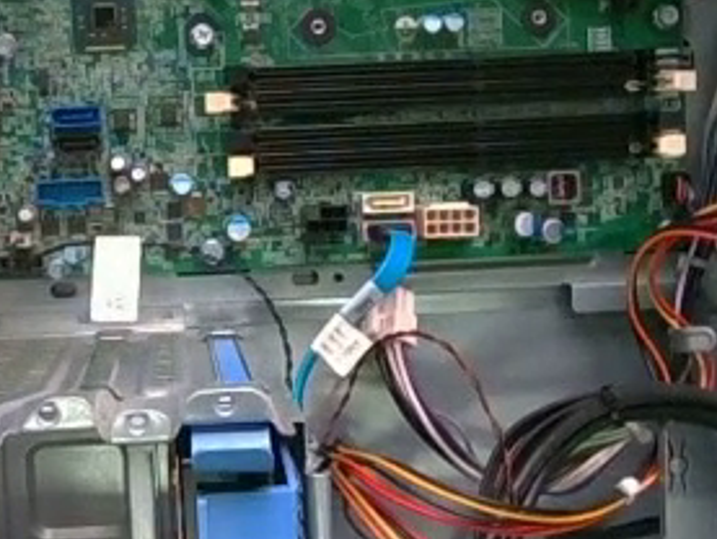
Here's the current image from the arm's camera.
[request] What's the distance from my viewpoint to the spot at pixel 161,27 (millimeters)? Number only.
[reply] 336
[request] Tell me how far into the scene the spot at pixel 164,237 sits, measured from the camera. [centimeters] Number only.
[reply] 34.3
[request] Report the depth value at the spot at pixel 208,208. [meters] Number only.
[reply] 0.344
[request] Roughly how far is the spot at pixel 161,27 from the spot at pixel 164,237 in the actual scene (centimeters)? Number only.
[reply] 7.1
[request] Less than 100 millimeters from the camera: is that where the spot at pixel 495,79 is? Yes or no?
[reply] no
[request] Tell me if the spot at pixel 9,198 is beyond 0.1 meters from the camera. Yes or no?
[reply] yes
